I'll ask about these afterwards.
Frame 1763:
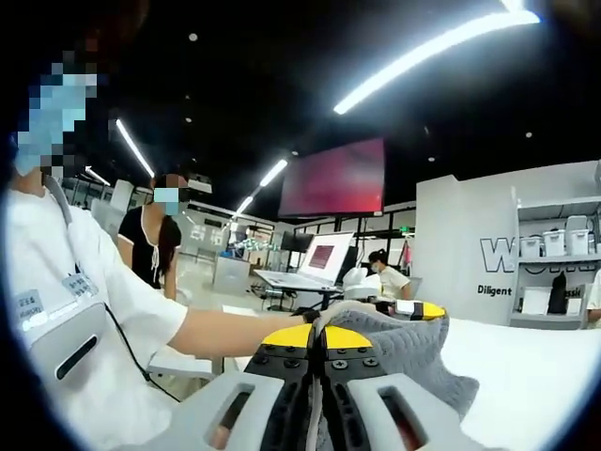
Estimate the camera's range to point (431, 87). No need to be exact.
4 ft or so.
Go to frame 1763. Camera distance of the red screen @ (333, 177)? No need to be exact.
Maybe 3 ft.
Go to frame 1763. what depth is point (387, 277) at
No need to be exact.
It's about 7 ft away.
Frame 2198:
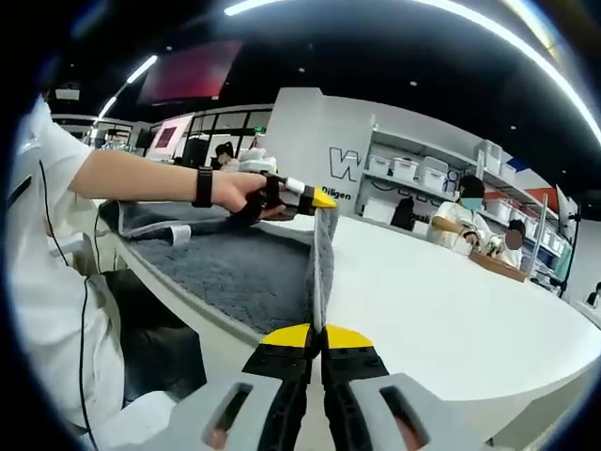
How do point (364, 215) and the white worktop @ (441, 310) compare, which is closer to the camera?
The closer one is the white worktop @ (441, 310).
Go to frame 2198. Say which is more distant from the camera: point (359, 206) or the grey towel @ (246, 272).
Point (359, 206) is the more distant one.
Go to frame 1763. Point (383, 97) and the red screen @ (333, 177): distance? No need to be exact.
That's roughly 5 ft.
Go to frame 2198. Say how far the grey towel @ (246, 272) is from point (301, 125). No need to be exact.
Around 10 ft, point to point.
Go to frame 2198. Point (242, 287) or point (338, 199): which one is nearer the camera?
Point (242, 287) is in front.
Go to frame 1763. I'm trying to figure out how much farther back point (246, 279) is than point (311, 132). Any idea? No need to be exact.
Close to 4 ft.
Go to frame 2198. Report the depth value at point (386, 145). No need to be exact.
I'd say 8 ft.
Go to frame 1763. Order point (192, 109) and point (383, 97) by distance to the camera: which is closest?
Closer: point (383, 97)
